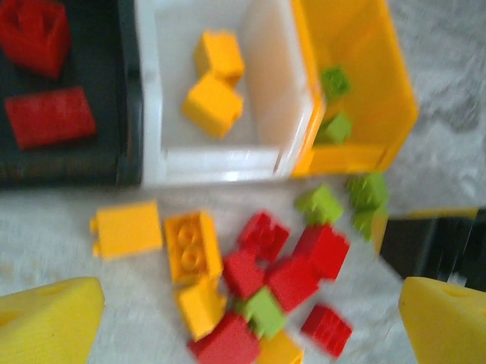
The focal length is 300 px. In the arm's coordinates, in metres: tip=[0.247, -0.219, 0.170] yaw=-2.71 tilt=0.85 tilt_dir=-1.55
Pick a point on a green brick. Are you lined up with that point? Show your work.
Green brick: at (260, 310)
Going straight down, the gripper lands at: (168, 284)
Error right in the image ~ 0.062 m
Error up in the image ~ -0.018 m
Image right, in the arm's axes = (cos(yaw), sin(yaw)) = (cos(-2.71), sin(-2.71)) = (-0.908, -0.418)
Image up, in the arm's axes = (-sin(yaw), cos(yaw)) = (0.418, -0.908)
Move = error right * image right + error up * image up = 0.062 * (-0.908, -0.418) + (-0.018) * (0.418, -0.908) = (-0.064, -0.010) m
New position = tip + move = (0.247, -0.219) + (-0.064, -0.010) = (0.183, -0.229) m
Distance to move = sqrt((-0.064)**2 + (-0.010)**2) = 0.065 m
Lined up (within 0.02 m)? 0.065 >= 0.02, so no
